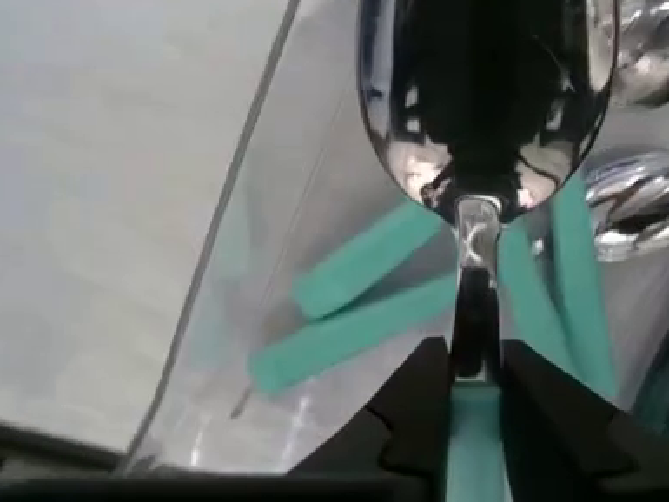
(1) Say whether the teal-handled spoon seen at (x=478, y=72) sits closer to the lens than the surface at (x=334, y=226) does.
a: Yes
b: No
Solution: a: Yes
(2) Measure how much further back the surface at (x=320, y=7) is relative to the surface at (x=499, y=421).
a: 0.12 meters
b: 1.13 meters
c: 0.26 meters
d: 0.54 meters
Solution: a: 0.12 meters
(3) In this picture, how far from the camera is the surface at (x=595, y=330)?
a: 1.63 meters
b: 0.21 meters
c: 0.42 meters
d: 0.83 meters
Solution: b: 0.21 meters
